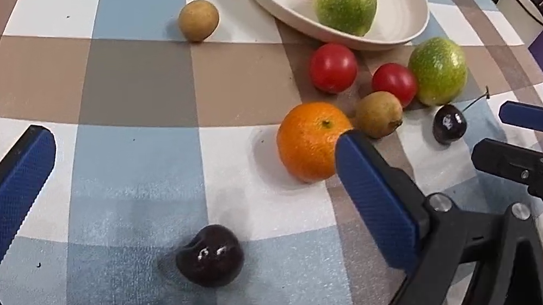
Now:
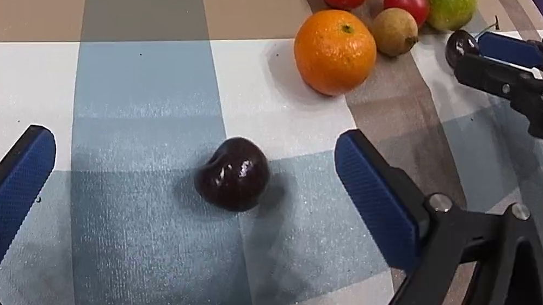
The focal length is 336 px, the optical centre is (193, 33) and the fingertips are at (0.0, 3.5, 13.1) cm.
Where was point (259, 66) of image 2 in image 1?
[244, 152]
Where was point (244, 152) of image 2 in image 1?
[220, 239]
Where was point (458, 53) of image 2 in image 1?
[444, 129]
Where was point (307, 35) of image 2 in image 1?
[289, 129]
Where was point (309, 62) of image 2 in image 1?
[289, 154]
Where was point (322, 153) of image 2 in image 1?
[298, 234]
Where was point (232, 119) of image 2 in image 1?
[215, 204]
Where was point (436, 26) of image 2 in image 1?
[425, 102]
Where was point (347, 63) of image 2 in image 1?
[323, 157]
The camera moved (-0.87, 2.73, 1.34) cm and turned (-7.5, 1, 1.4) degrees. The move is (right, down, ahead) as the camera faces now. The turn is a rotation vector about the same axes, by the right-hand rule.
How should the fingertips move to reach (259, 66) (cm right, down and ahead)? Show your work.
Same point in image 1: (244, 152)
Lens distortion: too large to triangulate
Estimated depth ≈ 18.6 cm
Right of the camera = (x - centre x) · depth / focal length = (259 - 193) · 18.6 / 336 = 3.7 cm
Down from the camera = (y - centre y) · depth / focal length = (66 - 33) · 18.6 / 336 = 1.8 cm
From the fingertips = (right, down, depth) - fingertips = (3.7, 1.8, 18.6) - (0.0, 3.5, 13.1) = (3.7, -1.7, 5.5) cm
If I closed now, would that point be between the fingertips? no
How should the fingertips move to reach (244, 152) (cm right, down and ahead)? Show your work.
Same point in image 1: (220, 239)
Lens distortion: too large to triangulate
Estimated depth ≈ 12.9 cm
Right of the camera ≈ 2.1 cm
Down from the camera ≈ 4.9 cm
From the fingertips = (right, down, depth) - fingertips = (2.1, 4.9, 12.9) - (0.0, 3.5, 13.1) = (2.1, 1.4, -0.2) cm
If I closed now, would that point be between the fingertips? maybe
